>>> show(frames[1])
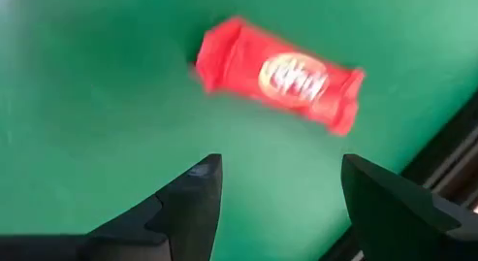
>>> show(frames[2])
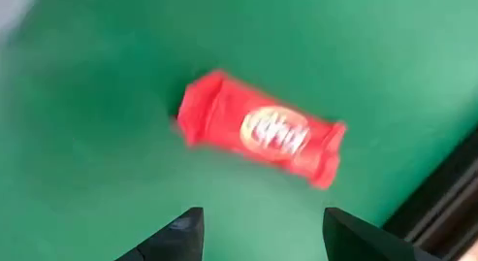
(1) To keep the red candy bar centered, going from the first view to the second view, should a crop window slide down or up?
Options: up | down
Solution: down
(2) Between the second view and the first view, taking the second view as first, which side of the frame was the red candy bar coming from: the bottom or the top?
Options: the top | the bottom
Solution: the bottom
